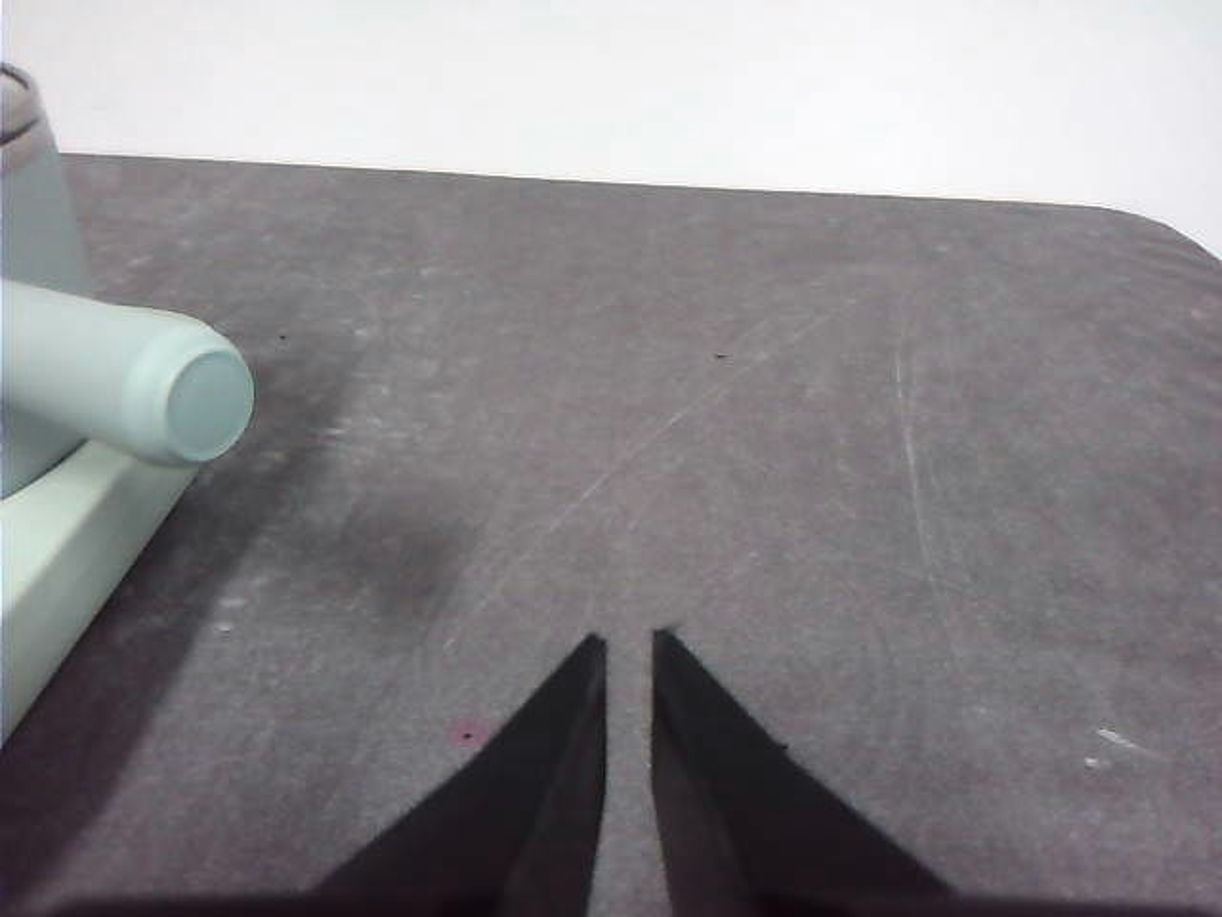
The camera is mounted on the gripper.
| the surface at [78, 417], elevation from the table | 0.104 m |
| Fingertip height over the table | 0.116 m |
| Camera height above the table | 0.209 m |
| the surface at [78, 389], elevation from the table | 0.111 m |
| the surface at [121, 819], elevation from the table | 0.000 m |
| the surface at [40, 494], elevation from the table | 0.056 m |
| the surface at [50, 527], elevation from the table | 0.055 m |
